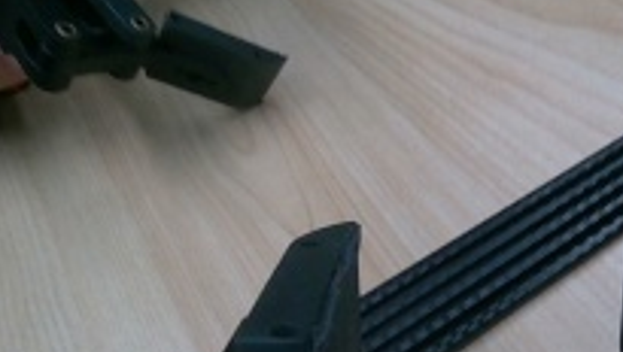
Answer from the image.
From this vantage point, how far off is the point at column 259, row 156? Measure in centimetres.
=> ~22.6 centimetres
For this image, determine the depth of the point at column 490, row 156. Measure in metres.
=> ~0.197 metres
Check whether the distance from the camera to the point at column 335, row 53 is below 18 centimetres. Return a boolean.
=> false
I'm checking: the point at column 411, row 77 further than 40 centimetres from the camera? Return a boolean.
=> false
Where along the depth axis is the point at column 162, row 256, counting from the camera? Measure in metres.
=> ~0.211 metres
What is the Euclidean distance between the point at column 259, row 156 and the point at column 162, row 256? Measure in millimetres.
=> ~45 millimetres
